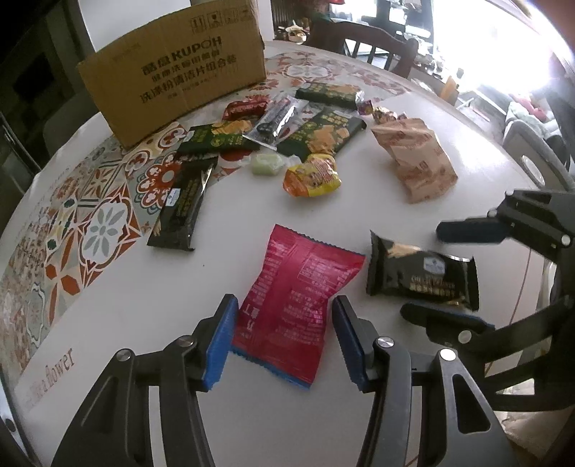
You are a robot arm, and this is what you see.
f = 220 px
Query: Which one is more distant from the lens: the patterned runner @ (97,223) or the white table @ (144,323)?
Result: The patterned runner.
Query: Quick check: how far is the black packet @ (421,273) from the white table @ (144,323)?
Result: About 190 millimeters.
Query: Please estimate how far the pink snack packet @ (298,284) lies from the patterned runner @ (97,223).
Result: About 221 millimeters.
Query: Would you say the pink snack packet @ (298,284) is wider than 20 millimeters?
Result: Yes.
